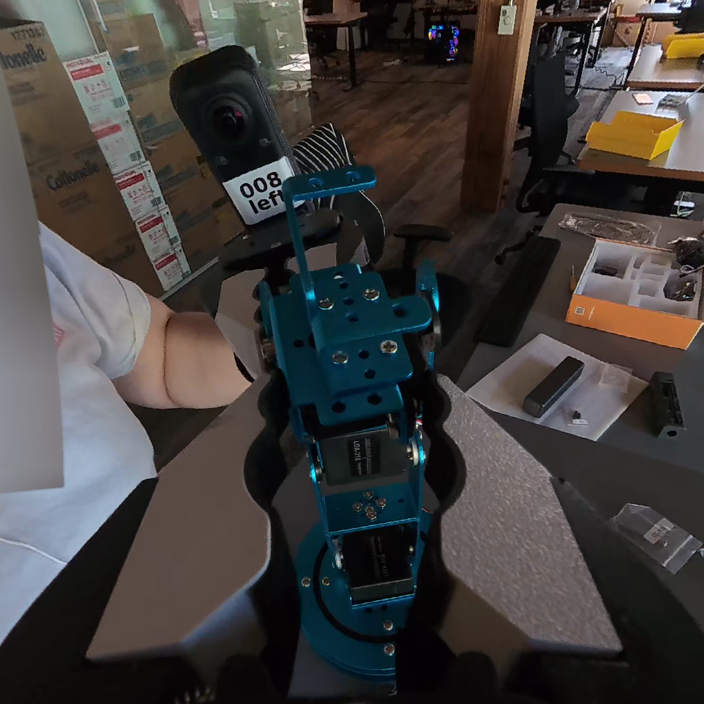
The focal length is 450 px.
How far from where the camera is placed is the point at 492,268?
285.7cm

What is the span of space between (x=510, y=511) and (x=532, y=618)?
0.073ft

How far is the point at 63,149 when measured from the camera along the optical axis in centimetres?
231.1

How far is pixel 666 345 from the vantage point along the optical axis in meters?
1.098

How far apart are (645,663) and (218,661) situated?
0.194 feet

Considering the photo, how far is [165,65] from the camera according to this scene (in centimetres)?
273.5

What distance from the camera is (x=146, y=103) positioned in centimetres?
265.3

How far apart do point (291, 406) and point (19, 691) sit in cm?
8.6

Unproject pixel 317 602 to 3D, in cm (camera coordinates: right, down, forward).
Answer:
(-2.2, 16.2, 26.6)

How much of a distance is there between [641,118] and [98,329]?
7.889 ft

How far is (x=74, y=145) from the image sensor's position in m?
2.353

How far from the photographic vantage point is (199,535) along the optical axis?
7.6 centimetres

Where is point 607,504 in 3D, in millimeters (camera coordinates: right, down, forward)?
(239, 146, 395)

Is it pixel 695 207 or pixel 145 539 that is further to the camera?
pixel 695 207

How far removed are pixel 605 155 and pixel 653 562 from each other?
211.3 centimetres

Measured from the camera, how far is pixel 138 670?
0.055 meters

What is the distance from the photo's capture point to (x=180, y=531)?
7.7 centimetres

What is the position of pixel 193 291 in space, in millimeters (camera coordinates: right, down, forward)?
(-1010, -341, 3017)
